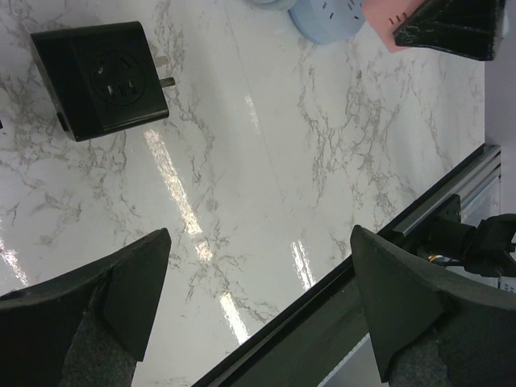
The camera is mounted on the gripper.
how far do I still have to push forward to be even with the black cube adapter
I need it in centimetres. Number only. 8.8
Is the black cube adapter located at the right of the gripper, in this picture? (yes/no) No
